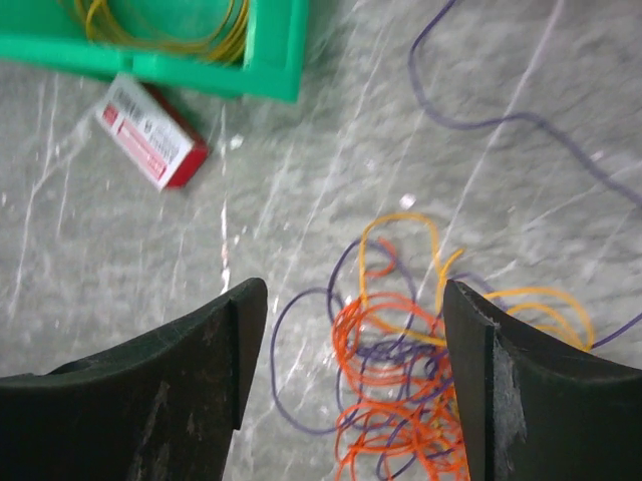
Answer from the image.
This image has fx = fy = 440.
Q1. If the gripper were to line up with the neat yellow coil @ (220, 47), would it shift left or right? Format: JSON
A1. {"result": "left"}

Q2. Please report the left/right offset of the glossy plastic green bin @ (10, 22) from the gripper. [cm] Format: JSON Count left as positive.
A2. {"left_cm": 20}

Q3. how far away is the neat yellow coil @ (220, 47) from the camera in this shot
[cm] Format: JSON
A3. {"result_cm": 24}

